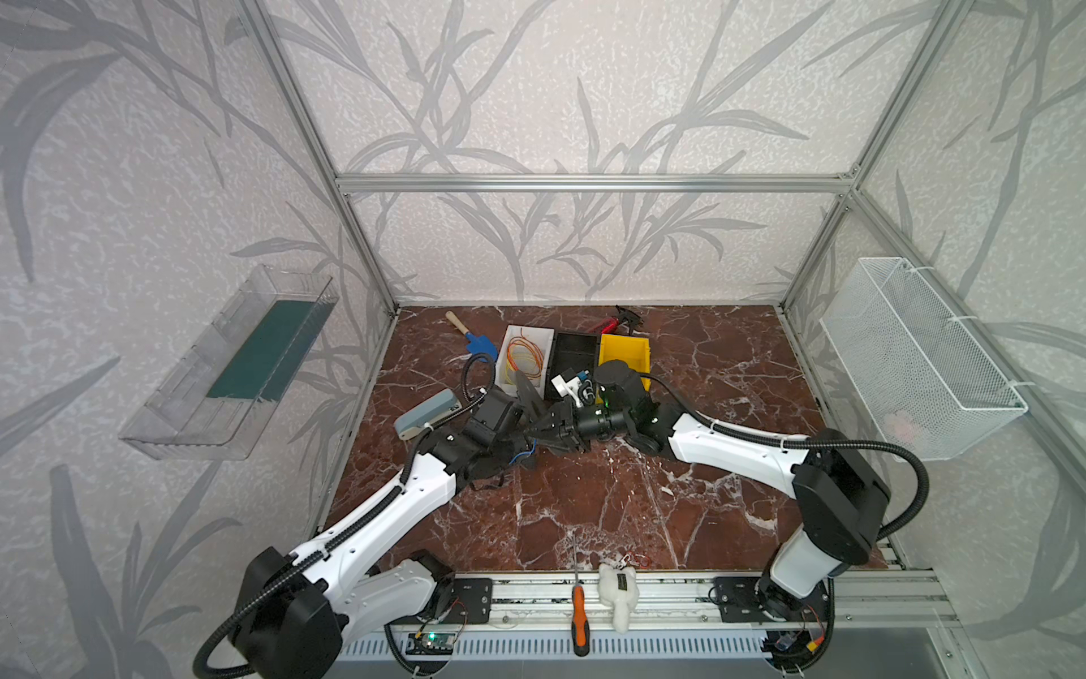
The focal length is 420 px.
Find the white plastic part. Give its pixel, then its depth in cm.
(617, 587), 73.5 cm
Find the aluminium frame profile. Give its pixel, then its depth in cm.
(800, 184), 96.2 cm
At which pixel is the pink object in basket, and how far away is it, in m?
(900, 424), 0.745 m
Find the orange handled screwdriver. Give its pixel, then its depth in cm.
(580, 632), 69.9 cm
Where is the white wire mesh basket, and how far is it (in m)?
(934, 385), 0.633 m
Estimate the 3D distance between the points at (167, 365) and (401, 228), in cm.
59.7
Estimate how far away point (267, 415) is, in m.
0.627
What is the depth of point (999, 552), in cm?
66.8
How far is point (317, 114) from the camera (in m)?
0.858
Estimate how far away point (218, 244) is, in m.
0.674
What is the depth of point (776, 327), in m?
1.195
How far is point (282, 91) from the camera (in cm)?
79.4
